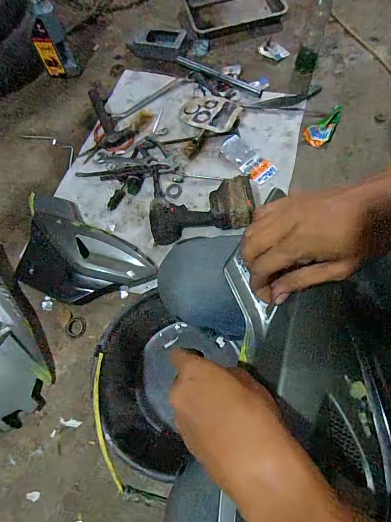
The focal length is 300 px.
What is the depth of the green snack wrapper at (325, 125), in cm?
87.0
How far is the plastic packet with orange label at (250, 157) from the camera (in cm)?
86.6
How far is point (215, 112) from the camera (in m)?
0.914
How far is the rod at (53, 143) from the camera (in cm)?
96.2
